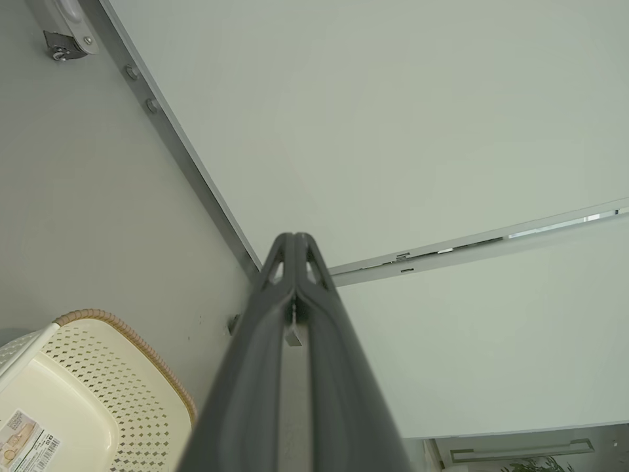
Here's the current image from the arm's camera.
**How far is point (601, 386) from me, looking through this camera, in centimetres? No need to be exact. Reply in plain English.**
Measured from the camera, point (601, 386) is 116 cm away.

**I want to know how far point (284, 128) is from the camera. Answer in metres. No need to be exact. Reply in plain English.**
Along the camera's viewing axis, point (284, 128) is 0.72 m out.

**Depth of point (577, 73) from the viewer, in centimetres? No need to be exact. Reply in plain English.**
Point (577, 73) sits 62 cm from the camera.

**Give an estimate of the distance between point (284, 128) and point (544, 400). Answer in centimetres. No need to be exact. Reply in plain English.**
The segment joining point (284, 128) and point (544, 400) has a length of 134 cm.

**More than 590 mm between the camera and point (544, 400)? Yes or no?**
yes

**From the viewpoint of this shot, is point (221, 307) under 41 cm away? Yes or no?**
no

